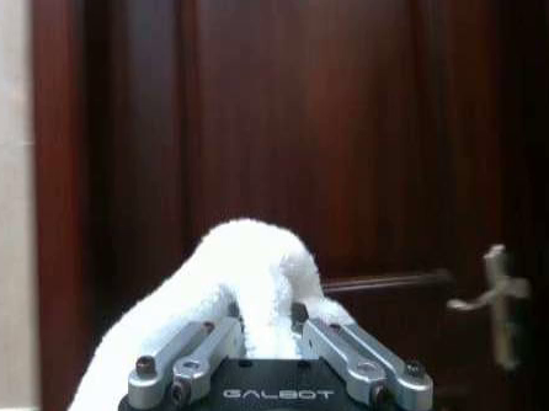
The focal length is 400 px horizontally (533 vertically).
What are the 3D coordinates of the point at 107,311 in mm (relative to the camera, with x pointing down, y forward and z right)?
(121, 595, -255)

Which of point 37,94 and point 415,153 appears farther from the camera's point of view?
point 415,153

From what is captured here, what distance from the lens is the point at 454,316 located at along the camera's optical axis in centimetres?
67.2

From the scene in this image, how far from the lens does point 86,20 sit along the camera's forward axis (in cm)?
57.9

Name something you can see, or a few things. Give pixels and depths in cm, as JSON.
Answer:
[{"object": "towel", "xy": [234, 276], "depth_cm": 20.6}]

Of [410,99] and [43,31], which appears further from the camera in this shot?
[410,99]

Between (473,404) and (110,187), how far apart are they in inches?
24.93

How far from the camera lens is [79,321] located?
553 millimetres

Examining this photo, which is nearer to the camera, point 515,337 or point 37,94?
point 37,94

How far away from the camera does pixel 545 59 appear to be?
24.13 inches

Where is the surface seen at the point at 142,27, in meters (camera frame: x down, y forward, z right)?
(-0.237, 0.684, -0.237)

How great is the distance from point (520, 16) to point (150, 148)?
0.624 meters

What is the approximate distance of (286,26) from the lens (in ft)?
2.252

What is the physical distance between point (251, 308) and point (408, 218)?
534 mm

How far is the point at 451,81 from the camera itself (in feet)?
2.230

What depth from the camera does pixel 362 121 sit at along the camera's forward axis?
681mm

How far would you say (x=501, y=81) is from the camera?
676 mm

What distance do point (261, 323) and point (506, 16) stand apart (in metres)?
0.675
